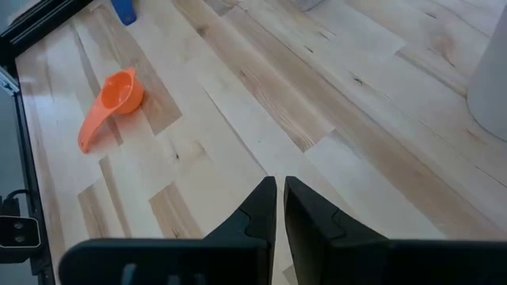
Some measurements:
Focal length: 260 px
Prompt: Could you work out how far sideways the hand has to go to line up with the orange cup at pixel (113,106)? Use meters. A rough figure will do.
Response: 0.21 left

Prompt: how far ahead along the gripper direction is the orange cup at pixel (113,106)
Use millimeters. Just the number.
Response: 252

